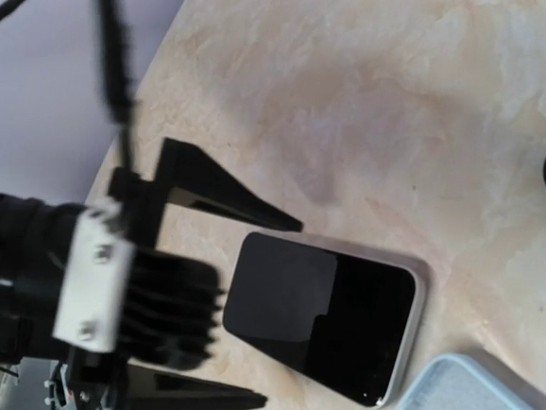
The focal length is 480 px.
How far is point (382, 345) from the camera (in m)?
0.225
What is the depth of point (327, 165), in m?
0.295
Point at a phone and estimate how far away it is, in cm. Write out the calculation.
Position in the image: (332, 314)
Opposite edges: (305, 375), (339, 251)
Apparent size = √((339 − 305)² + (375 − 251)²) = 129 px
Physical size ≈ 7.0 cm
Distance from the camera = focal length × physical size / apparent size = 480 × 7.0 / 129 = 26.0 cm
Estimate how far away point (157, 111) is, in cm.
51.3
